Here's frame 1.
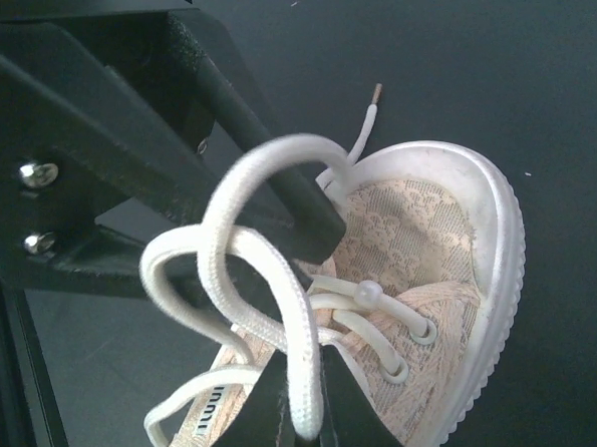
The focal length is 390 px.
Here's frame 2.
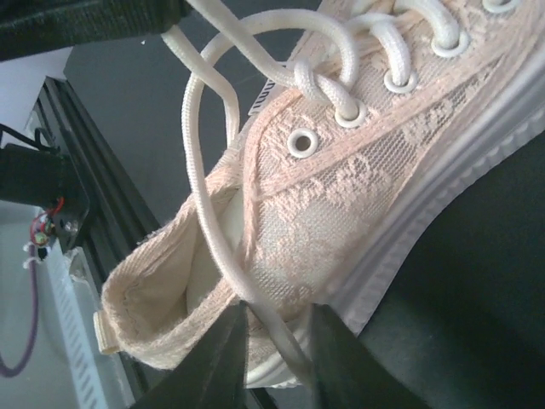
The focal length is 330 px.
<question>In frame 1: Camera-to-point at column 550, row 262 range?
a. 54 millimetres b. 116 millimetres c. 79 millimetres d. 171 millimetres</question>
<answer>d</answer>
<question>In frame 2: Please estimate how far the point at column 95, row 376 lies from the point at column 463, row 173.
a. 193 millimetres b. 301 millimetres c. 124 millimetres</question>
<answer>b</answer>
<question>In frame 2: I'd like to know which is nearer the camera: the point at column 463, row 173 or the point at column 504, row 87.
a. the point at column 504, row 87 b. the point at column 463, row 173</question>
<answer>a</answer>
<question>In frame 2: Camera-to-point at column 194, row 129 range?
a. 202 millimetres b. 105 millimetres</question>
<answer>b</answer>
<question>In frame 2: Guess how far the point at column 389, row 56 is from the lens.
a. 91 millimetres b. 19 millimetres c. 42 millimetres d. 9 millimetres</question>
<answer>a</answer>
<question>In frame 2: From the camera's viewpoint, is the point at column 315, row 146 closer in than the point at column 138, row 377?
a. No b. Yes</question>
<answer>b</answer>
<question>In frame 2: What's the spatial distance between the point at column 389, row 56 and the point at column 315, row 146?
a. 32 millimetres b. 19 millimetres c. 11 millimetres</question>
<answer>a</answer>
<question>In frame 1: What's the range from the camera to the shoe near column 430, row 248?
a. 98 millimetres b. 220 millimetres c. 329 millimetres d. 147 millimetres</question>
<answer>d</answer>
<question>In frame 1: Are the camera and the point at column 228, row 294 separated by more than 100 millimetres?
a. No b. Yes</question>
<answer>a</answer>
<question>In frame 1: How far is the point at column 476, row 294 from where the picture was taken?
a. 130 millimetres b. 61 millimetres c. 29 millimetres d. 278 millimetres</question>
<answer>a</answer>
